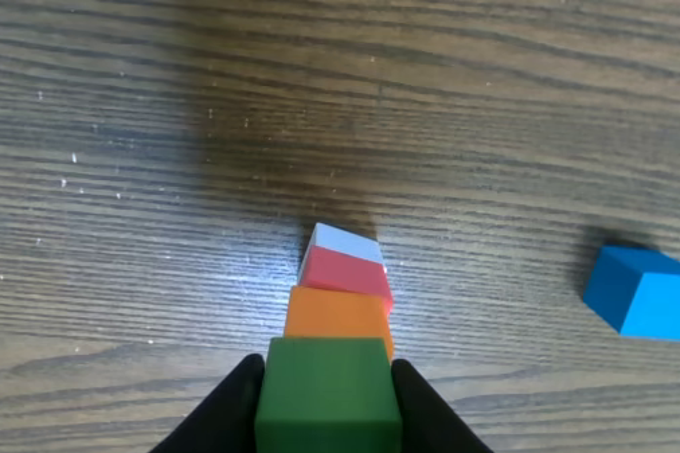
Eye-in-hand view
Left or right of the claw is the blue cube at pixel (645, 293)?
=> Right.
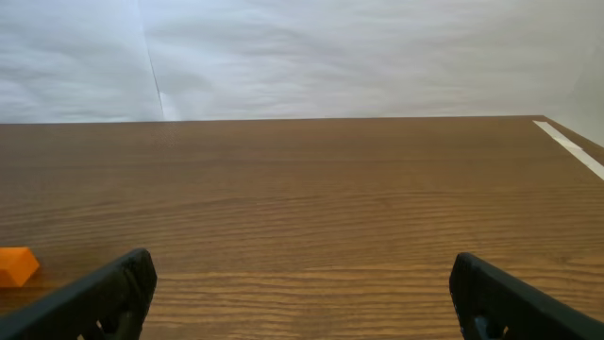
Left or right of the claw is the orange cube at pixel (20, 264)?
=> Left.
